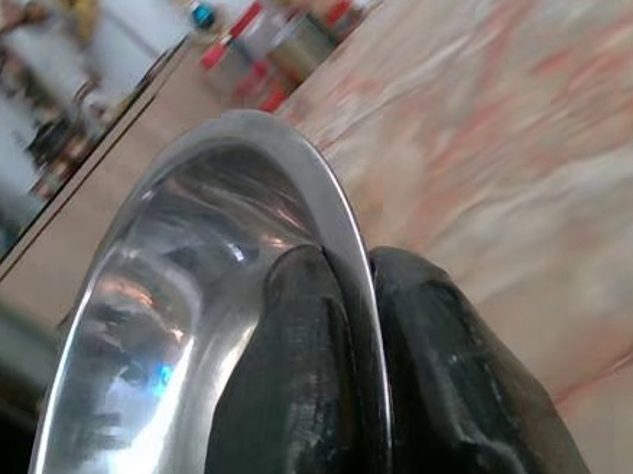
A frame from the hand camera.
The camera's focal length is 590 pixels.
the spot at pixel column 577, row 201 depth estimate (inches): 9.9
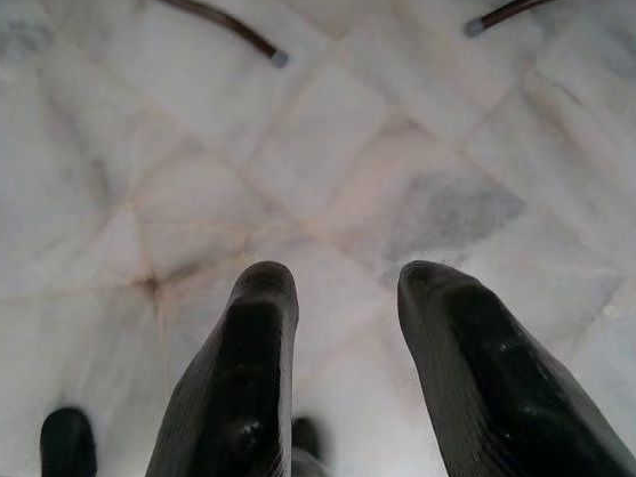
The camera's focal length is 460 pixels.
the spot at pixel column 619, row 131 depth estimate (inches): 31.4
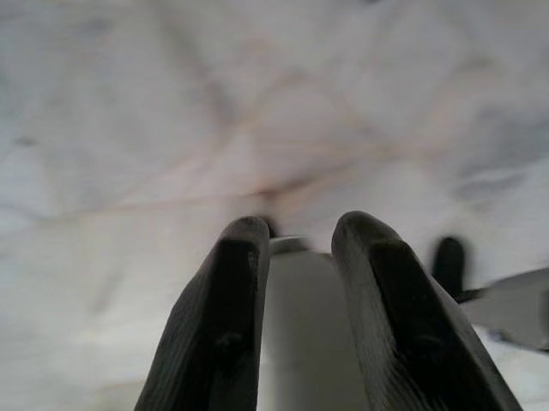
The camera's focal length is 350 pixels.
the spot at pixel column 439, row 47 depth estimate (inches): 29.1
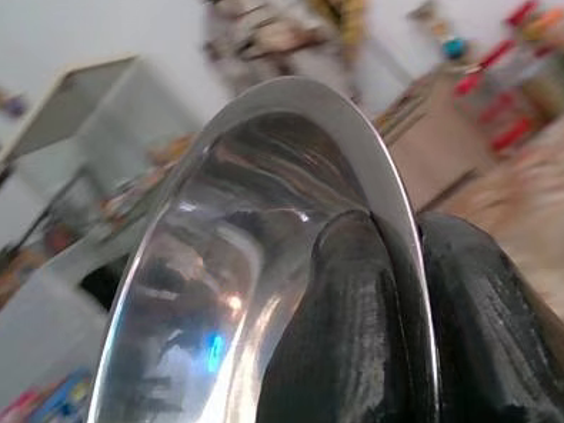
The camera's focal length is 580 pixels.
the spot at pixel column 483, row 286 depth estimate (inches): 2.7
